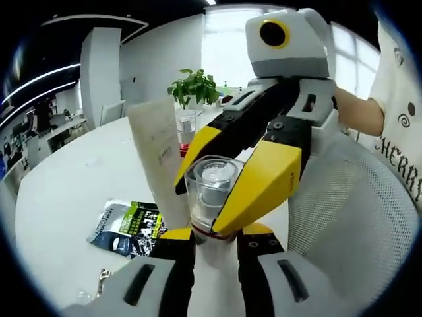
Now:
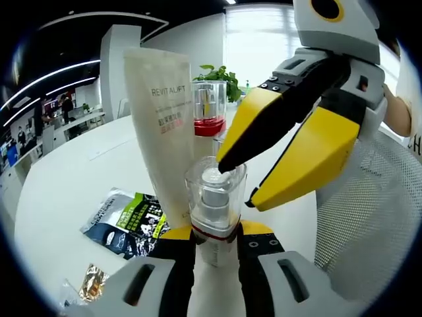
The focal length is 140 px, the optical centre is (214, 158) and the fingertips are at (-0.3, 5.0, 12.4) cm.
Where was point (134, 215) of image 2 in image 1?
[134, 221]
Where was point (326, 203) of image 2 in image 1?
[296, 202]
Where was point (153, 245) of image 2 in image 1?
[153, 245]
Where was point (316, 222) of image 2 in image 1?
[288, 219]
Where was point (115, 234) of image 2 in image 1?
[120, 239]
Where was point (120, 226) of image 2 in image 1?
[123, 232]
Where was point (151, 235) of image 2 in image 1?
[150, 236]
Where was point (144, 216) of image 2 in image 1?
[142, 221]
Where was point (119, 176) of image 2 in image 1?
[112, 186]
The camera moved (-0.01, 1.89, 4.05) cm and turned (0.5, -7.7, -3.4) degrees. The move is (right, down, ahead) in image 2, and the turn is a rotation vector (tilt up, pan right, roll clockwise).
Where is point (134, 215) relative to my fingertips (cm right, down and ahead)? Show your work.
Match in image 1: (134, 221)
Lens distortion: too large to triangulate
Estimated depth ~ 16.8 cm
Right of the camera ~ -11.6 cm
Down from the camera ~ 8.4 cm
From the fingertips = (right, down, depth) - fingertips = (-11.6, 8.4, 16.8) - (-0.3, 5.0, 12.4) = (-11.3, 3.4, 4.4) cm
Between the fingers? no
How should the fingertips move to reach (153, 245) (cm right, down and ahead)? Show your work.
Match in image 1: (153, 245)
Lens distortion: too large to triangulate
Estimated depth ~ 13.3 cm
Right of the camera ~ -7.3 cm
Down from the camera ~ 10.5 cm
From the fingertips = (right, down, depth) - fingertips = (-7.3, 10.5, 13.3) - (-0.3, 5.0, 12.4) = (-7.0, 5.5, 0.9) cm
Between the fingers? no
